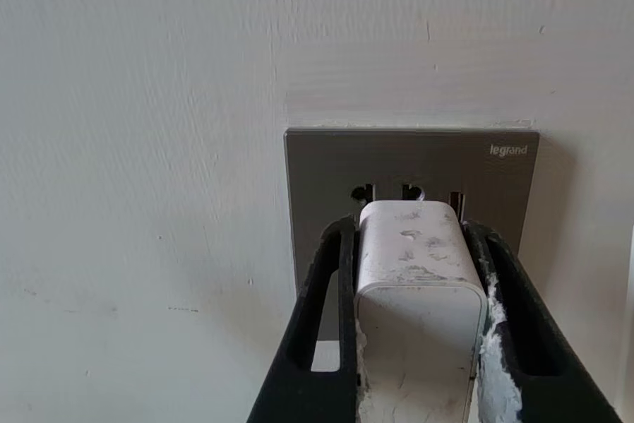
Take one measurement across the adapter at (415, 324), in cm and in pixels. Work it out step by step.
Physical size ≈ 2.6 cm
Edges: (357, 323), (482, 327)
Size in pixels = √((482 - 357)² + (327 - 323)²) = 125 px
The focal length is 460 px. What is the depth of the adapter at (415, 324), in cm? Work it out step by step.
Distance from the camera = focal length · physical size / size in pixels = 460 · 2.6 / 125 = 9.6 cm
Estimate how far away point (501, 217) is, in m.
0.17
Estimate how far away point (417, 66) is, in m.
0.15
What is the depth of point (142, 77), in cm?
15.0
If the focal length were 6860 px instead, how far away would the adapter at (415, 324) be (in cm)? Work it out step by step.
Distance from the camera = focal length · physical size / size in pixels = 6860 · 2.6 / 125 = 142.7 cm
